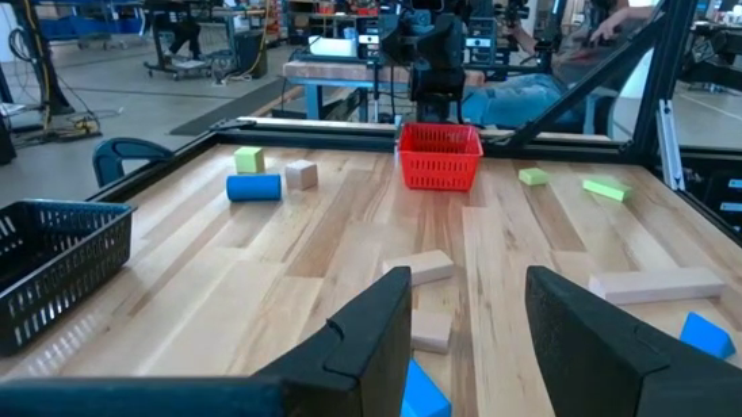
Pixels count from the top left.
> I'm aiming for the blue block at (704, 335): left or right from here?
Confirmed: right.
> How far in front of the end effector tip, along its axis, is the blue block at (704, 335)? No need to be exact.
The blue block at (704, 335): 18 cm.
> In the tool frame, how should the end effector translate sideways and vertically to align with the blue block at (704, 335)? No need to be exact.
It's 20 cm right and 15 cm down.
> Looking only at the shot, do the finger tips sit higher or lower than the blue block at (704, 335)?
In the shot, the finger tips appear higher than the blue block at (704, 335).
